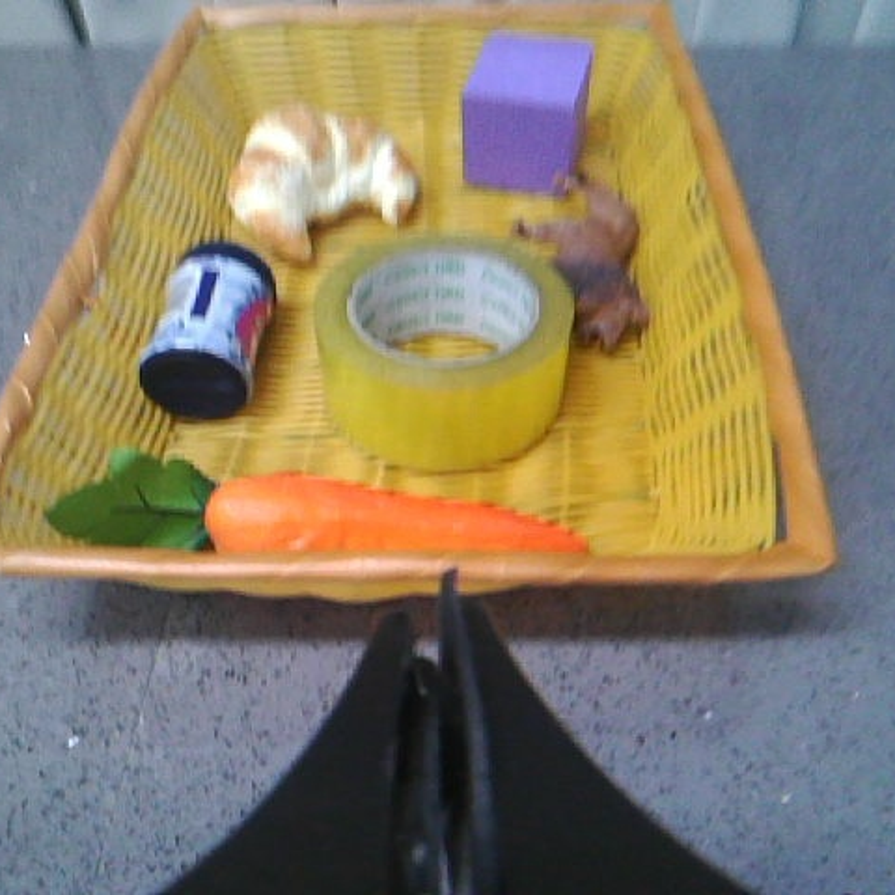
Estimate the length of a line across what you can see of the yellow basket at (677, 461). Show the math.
Physical size ≈ 29.7 cm
Edge pixels: (43, 305), (772, 299)
Size in pixels = √((772 - 43)² + (305 - 299)²) = 729 px
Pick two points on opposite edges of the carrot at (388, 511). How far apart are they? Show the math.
Physical size ≈ 11.5 cm
Edge pixels: (206, 511), (515, 511)
Size in pixels = 515 - 206 = 309 px
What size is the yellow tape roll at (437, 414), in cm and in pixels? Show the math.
Physical size ≈ 10.1 cm
Edge pixels: (319, 354), (567, 354)
Size in pixels = 567 - 319 = 248 px
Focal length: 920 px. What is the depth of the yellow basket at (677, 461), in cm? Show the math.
Depth = focal length · physical size / size in pixels = 920 · 29.7 / 729 = 37.5 cm
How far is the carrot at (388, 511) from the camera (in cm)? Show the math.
Depth = focal length · physical size / size in pixels = 920 · 11.5 / 309 = 34.2 cm
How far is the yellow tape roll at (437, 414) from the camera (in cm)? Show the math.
Depth = focal length · physical size / size in pixels = 920 · 10.1 / 248 = 37.5 cm
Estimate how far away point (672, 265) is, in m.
0.432
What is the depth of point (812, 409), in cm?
41.8
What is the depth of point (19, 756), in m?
0.318
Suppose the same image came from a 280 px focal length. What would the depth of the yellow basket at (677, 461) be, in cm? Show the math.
Depth = focal length · physical size / size in pixels = 280 · 29.7 / 729 = 11.4 cm
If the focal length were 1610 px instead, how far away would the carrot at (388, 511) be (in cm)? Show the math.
Depth = focal length · physical size / size in pixels = 1610 · 11.5 / 309 = 59.9 cm
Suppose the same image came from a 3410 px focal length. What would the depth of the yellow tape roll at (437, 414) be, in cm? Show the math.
Depth = focal length · physical size / size in pixels = 3410 · 10.1 / 248 = 138.9 cm
